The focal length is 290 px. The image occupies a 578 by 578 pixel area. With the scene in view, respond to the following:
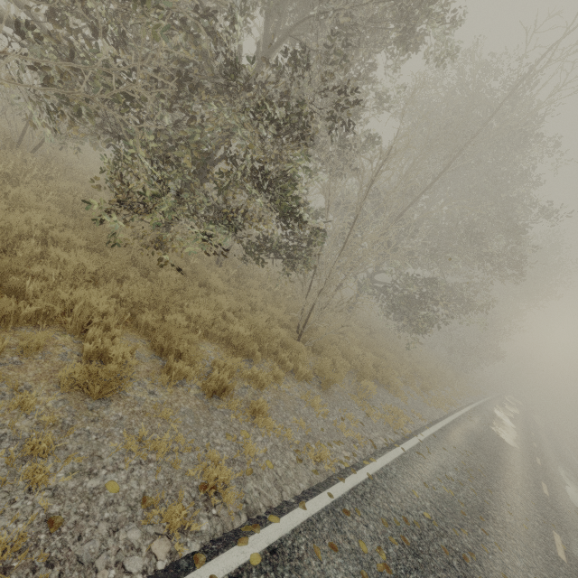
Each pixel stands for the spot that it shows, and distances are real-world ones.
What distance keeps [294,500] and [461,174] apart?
70.5ft

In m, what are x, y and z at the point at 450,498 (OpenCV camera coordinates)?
(3.52, 4.58, 6.31)

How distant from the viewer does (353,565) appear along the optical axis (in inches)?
139

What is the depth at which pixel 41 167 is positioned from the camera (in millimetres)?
8922

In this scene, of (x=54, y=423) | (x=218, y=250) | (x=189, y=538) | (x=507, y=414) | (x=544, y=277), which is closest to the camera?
(x=189, y=538)

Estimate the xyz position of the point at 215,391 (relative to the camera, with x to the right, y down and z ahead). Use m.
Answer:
(-1.25, 1.75, 4.92)

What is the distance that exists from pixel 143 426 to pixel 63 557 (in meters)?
1.39

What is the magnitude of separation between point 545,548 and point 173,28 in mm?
13627

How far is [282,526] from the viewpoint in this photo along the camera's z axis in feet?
11.5

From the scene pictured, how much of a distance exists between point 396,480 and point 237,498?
3773 millimetres

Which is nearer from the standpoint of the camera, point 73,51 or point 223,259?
point 73,51

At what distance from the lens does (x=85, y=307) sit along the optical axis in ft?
15.1

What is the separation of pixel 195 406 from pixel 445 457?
760cm

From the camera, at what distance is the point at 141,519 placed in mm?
2859

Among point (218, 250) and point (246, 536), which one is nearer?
point (246, 536)

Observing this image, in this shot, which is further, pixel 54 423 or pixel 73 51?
pixel 73 51

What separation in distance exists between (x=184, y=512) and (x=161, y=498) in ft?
0.94

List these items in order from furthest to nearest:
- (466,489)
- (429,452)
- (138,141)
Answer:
(429,452), (466,489), (138,141)

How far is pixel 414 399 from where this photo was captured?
1237 cm

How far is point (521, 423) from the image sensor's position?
24.4 m

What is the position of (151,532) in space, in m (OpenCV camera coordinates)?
(-1.33, 2.36, 2.80)

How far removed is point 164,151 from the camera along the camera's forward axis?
7246 millimetres

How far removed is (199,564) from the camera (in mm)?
2682
